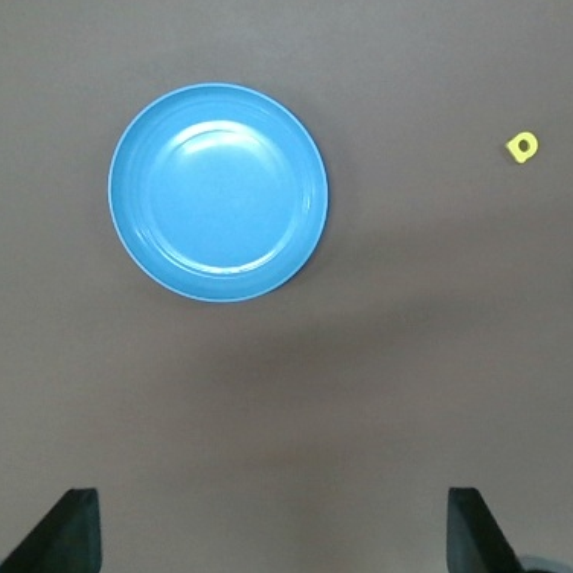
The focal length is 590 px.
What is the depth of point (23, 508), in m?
0.63
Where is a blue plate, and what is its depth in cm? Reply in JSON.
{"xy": [218, 186], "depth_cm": 54.8}
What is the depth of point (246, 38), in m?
0.52
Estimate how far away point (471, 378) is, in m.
0.60
